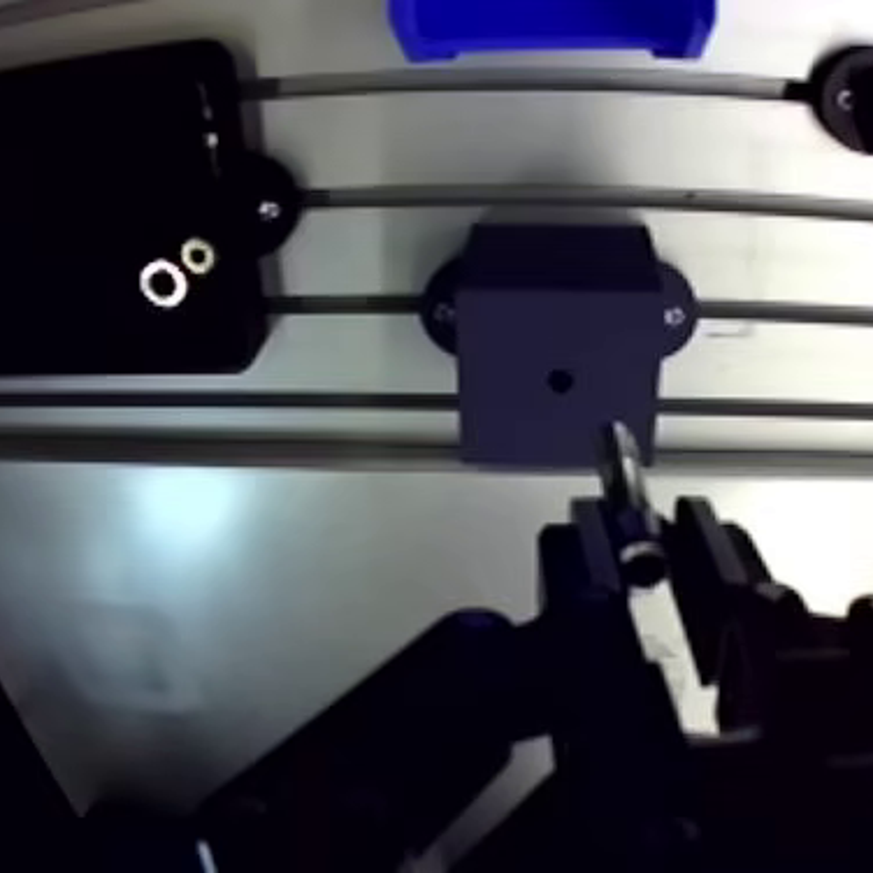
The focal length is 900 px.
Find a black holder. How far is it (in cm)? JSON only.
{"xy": [556, 309], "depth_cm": 31.1}
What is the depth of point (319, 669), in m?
0.51
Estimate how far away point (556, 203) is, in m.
0.36
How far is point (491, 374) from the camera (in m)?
0.33
